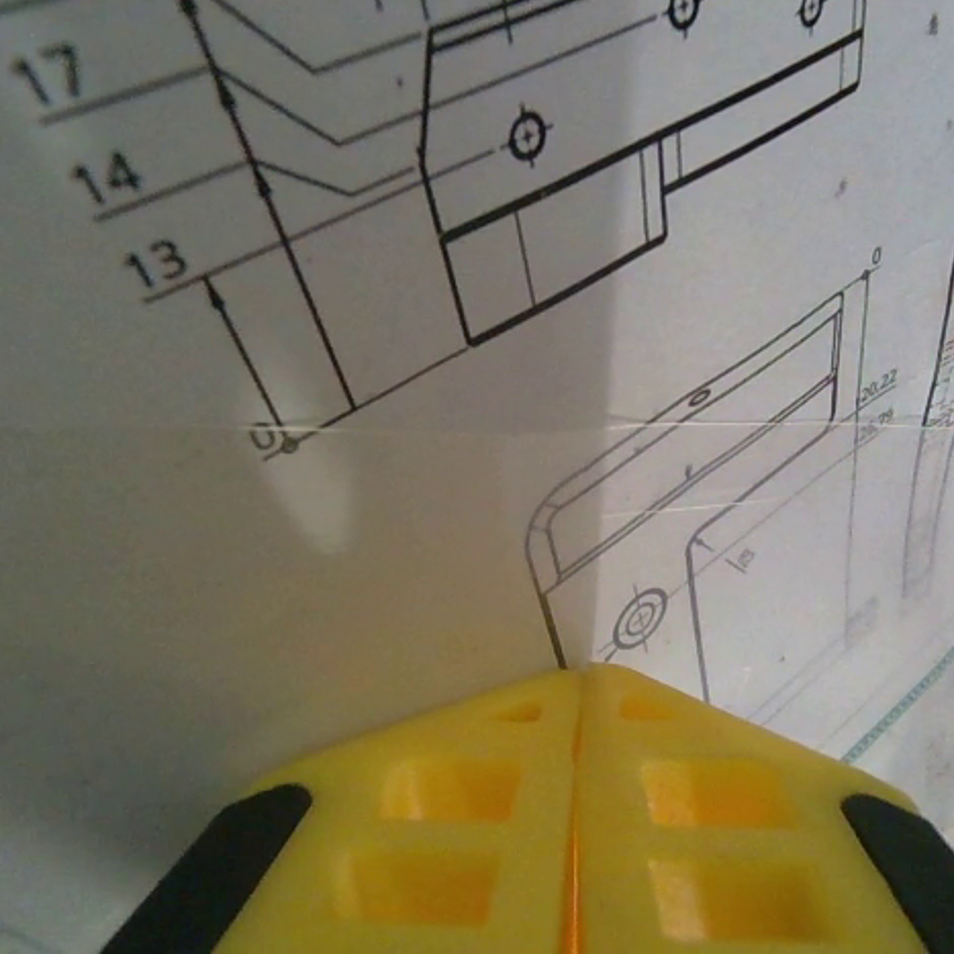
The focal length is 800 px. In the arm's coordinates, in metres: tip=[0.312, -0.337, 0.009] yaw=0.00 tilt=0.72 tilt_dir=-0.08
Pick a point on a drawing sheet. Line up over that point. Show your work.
Drawing sheet: pixel (734, 282)
Spot straight below the gripper: (565, 700)
Offset right in the picture ≈ 0.023 m
Offset up in the picture ≈ 0.047 m
Picture right, in the arm's axes = (cos(yaw), sin(yaw)) = (cos(0.00), sin(0.00)) = (1.000, 0.000)
Picture up, in the arm's axes = (-sin(yaw), cos(yaw)) = (0.000, 1.000)
Move = offset right × picture right + offset up × picture up = 0.023 × (1.000, 0.000) + 0.047 × (0.000, 1.000) = (0.023, 0.047) m
Goal = tip + move = (0.312, -0.337) + (0.023, 0.047) = (0.335, -0.290) m
Distance to move = √(0.023² + 0.047²) = 0.052 m
Already lined up (within 0.02 m)? 0.052 ≥ 0.02, so no
